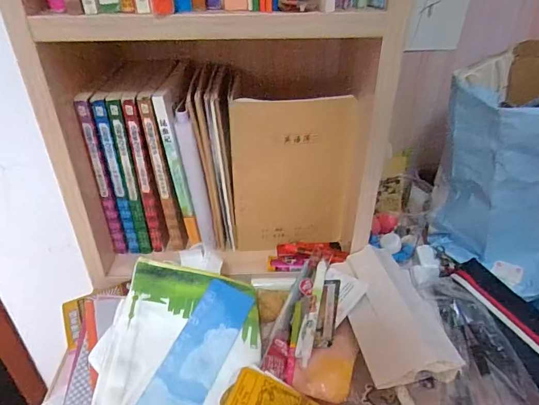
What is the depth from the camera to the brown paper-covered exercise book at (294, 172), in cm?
47.6
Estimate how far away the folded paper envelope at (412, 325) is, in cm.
40.6
